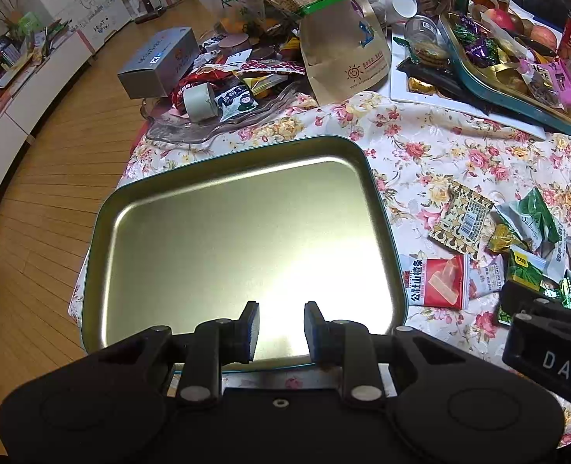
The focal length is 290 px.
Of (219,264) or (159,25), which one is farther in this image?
(159,25)

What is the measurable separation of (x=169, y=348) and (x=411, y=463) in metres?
0.079

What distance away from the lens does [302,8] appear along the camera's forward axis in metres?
0.248

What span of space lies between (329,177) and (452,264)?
0.150 m

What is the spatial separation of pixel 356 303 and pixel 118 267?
0.261 meters

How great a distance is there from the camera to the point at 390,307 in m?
0.231

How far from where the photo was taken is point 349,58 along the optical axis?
0.298m

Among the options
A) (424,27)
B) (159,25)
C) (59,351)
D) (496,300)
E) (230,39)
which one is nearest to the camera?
(496,300)

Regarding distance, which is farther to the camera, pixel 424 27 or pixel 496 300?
pixel 424 27

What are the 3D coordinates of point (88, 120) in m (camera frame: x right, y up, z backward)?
(-0.908, 0.524, -1.047)

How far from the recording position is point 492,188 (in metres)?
0.256

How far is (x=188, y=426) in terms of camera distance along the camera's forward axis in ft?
0.157

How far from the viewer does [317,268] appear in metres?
0.257

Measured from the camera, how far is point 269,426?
5.0 centimetres

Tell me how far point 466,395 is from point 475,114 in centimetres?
35.4

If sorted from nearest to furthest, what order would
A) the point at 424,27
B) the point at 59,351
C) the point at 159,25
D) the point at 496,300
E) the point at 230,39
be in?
the point at 496,300 → the point at 424,27 → the point at 230,39 → the point at 59,351 → the point at 159,25

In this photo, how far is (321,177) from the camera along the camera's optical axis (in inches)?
11.67

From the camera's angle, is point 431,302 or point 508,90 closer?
point 431,302

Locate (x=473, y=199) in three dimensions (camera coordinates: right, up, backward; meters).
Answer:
(0.192, 0.034, -0.250)

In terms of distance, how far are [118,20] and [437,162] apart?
2.563 metres

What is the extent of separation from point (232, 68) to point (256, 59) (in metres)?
0.038

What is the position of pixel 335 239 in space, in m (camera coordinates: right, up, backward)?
(0.047, -0.006, -0.266)

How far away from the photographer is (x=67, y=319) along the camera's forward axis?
63.7 centimetres
